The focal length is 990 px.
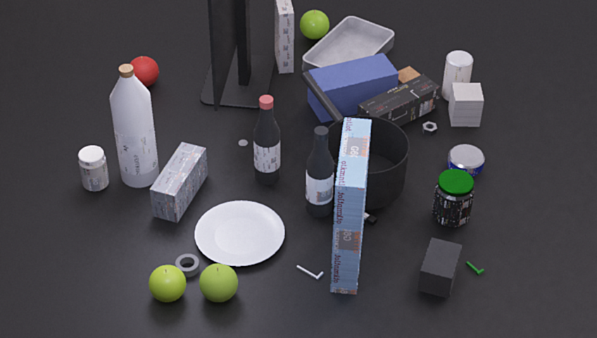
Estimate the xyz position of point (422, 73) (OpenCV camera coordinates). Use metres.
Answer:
(0.327, -0.253, 2.627)

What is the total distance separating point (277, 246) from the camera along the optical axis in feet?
7.03

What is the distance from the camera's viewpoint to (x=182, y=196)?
2.20 metres

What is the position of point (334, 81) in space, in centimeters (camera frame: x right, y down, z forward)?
(8.9, -21.5, 243.6)

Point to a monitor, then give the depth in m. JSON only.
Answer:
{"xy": [242, 72], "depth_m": 2.538}

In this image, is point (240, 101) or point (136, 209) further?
point (240, 101)

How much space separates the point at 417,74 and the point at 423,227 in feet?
1.66

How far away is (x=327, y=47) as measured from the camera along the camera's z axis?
2705mm

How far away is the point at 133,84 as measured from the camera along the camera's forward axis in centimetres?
213.1

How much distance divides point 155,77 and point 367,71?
54.5 centimetres

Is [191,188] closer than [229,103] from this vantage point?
Yes

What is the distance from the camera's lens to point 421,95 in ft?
8.04

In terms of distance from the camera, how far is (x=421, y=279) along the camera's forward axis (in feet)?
6.73

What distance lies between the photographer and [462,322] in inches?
79.32

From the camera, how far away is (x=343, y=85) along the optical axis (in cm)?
242.4

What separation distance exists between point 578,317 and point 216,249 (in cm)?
76.9

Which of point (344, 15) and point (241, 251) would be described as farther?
point (344, 15)

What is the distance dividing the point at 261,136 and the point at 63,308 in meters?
0.56
